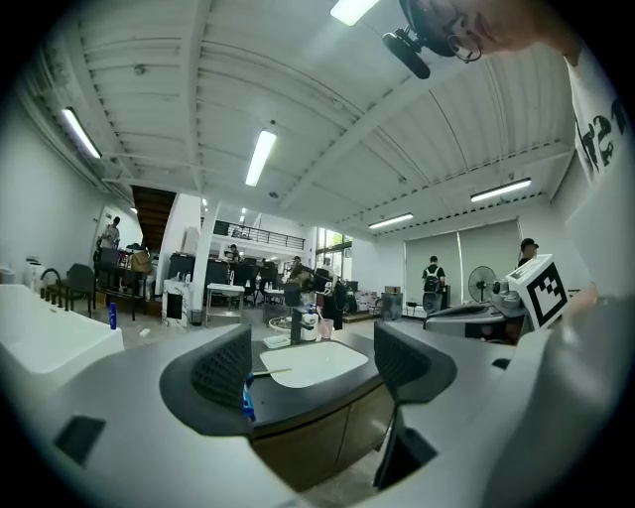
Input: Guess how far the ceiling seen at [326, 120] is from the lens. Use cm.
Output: ~152.3 cm
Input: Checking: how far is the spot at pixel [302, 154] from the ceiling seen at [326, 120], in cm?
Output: ~71.0 cm
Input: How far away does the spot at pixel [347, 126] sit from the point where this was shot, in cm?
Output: ~158.3 cm
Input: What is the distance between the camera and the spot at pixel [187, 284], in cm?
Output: ~217.0 cm
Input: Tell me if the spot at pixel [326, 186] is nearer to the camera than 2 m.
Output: no
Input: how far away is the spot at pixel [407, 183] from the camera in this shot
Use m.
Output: ~2.523 m
